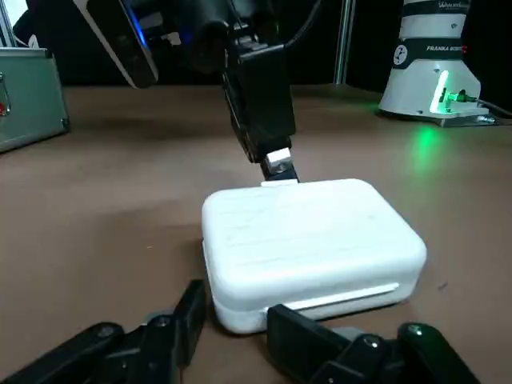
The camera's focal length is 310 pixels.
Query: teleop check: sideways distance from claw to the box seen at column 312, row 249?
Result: right by 3 centimetres
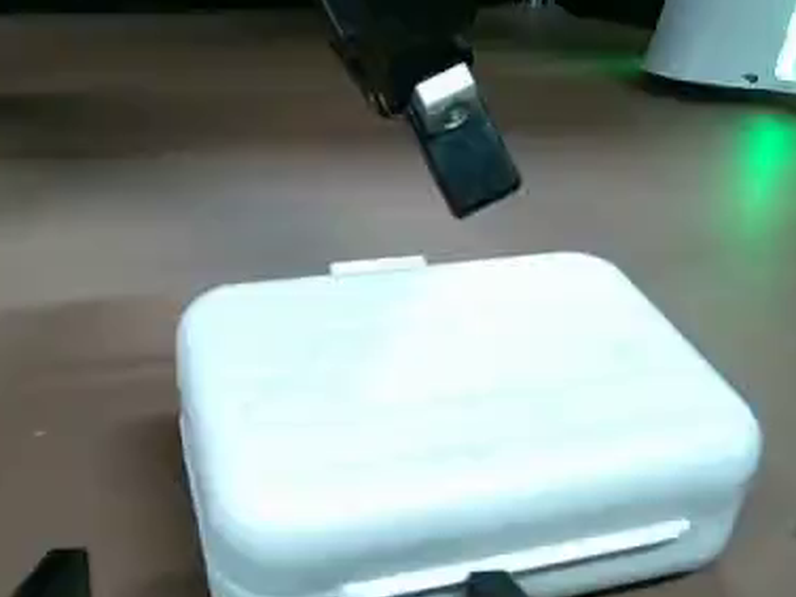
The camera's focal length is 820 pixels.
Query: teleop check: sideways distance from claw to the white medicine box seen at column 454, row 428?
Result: right by 3 centimetres
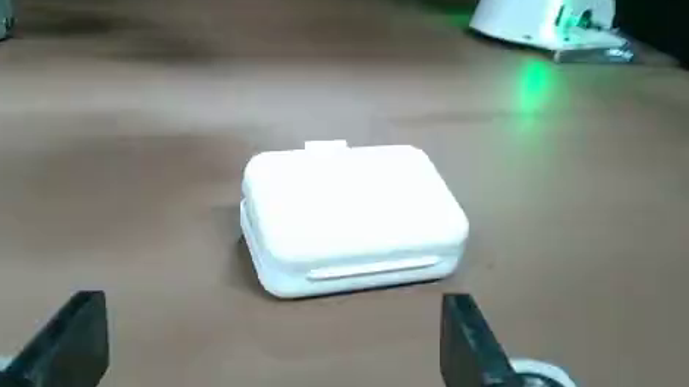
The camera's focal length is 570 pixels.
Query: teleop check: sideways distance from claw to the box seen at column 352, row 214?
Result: right by 3 centimetres
